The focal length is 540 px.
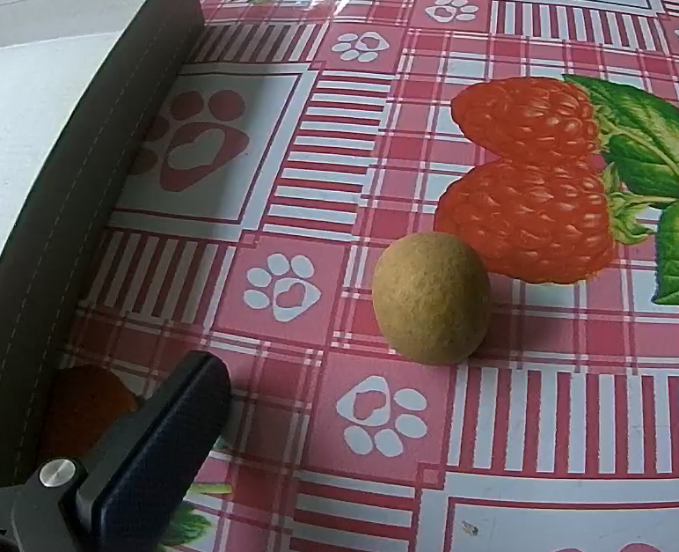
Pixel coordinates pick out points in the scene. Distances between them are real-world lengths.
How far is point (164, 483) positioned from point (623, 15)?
0.687ft

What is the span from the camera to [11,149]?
0.176 m

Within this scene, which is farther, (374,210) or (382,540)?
(374,210)

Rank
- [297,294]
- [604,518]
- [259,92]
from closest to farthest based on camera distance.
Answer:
1. [604,518]
2. [297,294]
3. [259,92]

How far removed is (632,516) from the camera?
0.303ft

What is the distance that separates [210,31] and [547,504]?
19.6cm

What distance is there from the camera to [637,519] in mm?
92

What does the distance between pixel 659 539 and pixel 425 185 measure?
0.343 feet

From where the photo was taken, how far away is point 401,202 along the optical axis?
5.52 inches

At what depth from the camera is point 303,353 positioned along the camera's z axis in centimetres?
12.4

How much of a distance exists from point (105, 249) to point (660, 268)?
15.1 cm

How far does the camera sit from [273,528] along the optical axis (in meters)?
0.106

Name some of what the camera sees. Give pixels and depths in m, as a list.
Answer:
- brown round fruit (430, 298): 0.101 m
- grey tray (115, 92): 0.147 m

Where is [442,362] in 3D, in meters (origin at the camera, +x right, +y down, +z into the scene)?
(0.020, 0.018, 0.108)

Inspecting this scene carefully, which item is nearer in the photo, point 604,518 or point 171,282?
point 604,518

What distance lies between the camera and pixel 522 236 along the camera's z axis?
0.425 feet

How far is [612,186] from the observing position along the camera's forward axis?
5.19 inches

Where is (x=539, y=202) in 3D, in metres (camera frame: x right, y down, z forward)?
(0.052, -0.019, 0.134)
